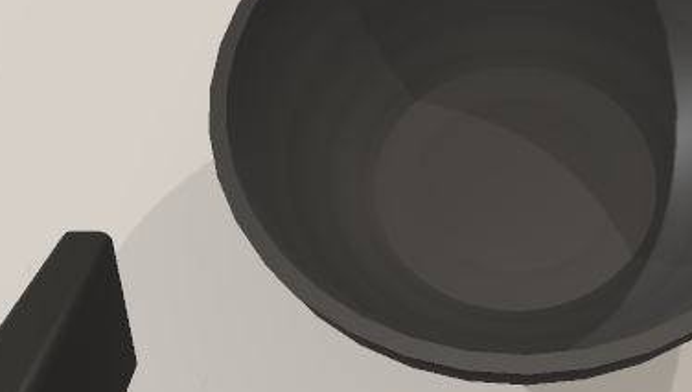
Question: Looking at this photo, is point (x=667, y=260) farther from the camera than point (x=76, y=116)? Return JSON.
Answer: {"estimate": false}

Question: Looking at this photo, is point (x=83, y=32) farther from the camera than the bowl seen at (x=521, y=116)? Return JSON.
Answer: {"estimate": true}

Question: Looking at this photo, is point (x=300, y=21) farther from the camera than point (x=41, y=133)? Return JSON.
Answer: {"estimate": false}

Question: Camera-to-point (x=599, y=67) range in cm? Round it. Return JSON.
Answer: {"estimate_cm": 21}

Question: What is the depth value of point (x=118, y=131) in cm? Round it. Return JSON.
Answer: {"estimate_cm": 23}

Question: Please compute the straight-line distance between the bowl seen at (x=521, y=116) and point (x=667, y=260). Give it in cm. Round it. Return JSON.
Answer: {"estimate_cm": 4}

Question: Say how far point (x=599, y=67) is from point (x=76, y=116). Give it in cm. Round it. Return JSON.
Answer: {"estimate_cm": 12}

Question: How far are point (x=83, y=32) and point (x=118, y=131) from each other in cm? Round it. Return JSON.
Answer: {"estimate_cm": 3}

